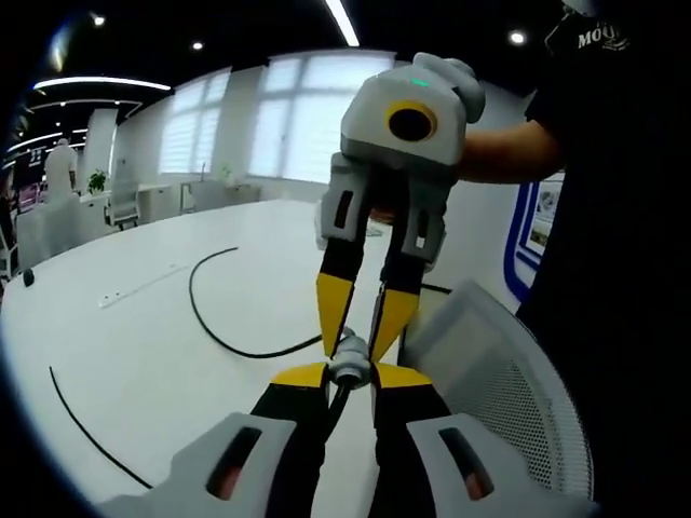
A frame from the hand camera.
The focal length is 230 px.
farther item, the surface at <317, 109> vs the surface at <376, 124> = surface at <317, 109>
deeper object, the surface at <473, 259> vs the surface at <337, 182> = surface at <473, 259>
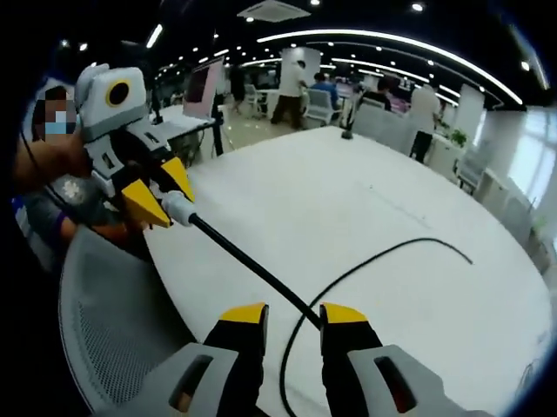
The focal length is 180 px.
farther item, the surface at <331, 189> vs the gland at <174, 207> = surface at <331, 189>
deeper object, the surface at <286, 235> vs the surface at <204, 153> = surface at <204, 153>
